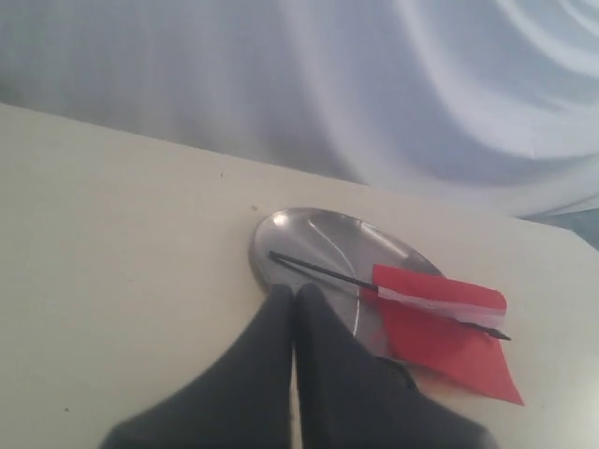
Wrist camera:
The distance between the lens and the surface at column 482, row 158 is 150.8 cm.
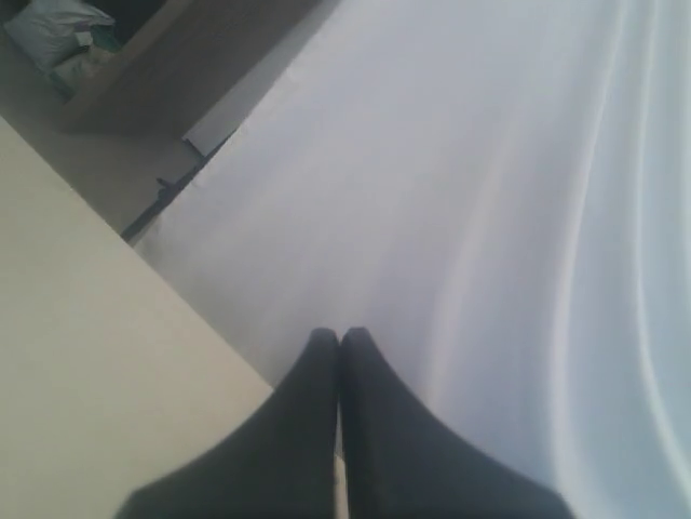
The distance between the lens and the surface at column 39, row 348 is 43.5 cm.
